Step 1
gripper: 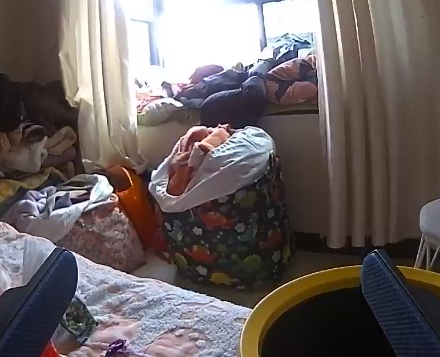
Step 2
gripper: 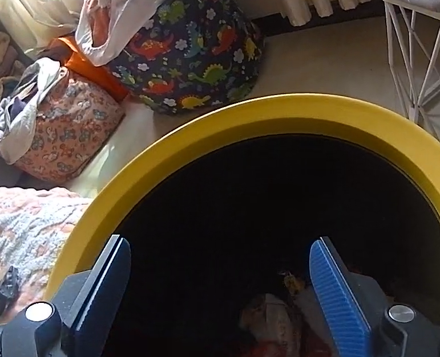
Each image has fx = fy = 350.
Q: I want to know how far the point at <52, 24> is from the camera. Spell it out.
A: one hundred forty-eight centimetres
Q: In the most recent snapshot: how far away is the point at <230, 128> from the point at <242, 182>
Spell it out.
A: four centimetres
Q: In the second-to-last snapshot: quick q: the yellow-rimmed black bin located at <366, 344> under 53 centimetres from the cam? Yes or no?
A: yes
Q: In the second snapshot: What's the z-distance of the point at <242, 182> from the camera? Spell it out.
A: twenty-seven centimetres
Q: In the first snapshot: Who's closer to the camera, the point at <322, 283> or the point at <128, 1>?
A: the point at <322, 283>
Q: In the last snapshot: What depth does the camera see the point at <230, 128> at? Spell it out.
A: twenty-five centimetres
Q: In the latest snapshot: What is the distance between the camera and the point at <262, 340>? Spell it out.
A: thirty-three centimetres
